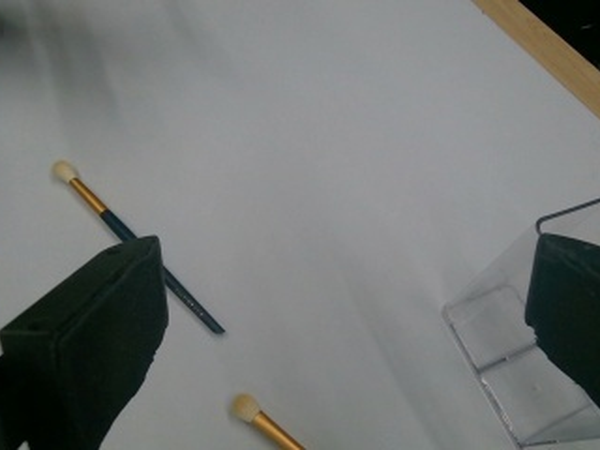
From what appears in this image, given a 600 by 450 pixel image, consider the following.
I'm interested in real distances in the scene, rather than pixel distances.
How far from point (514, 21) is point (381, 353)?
1.485 feet

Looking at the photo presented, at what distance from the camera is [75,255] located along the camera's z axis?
24.8 cm

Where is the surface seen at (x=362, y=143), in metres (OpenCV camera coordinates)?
(0.050, -0.065, 0.323)

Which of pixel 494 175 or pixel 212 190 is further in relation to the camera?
pixel 494 175

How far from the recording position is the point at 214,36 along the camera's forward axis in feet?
1.221

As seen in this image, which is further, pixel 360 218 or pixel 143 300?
pixel 360 218

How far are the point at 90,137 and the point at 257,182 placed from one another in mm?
125

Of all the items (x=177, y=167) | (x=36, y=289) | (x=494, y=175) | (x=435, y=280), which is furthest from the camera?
(x=494, y=175)

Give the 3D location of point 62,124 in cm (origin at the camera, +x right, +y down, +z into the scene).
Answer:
(-17.2, -7.3, 30.0)

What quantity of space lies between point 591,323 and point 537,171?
296 millimetres

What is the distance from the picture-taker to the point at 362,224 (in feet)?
0.925

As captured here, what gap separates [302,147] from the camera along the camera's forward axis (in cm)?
31.4

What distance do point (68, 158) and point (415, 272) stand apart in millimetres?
249

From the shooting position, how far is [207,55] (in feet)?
1.175

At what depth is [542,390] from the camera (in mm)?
190

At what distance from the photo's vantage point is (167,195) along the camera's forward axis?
0.910 feet

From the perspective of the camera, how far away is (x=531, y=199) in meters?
0.310

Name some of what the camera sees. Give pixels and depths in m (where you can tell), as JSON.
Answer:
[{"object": "clear plastic compartment box", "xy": [514, 357]}, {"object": "wooden strip", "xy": [589, 89], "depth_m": 0.426}]
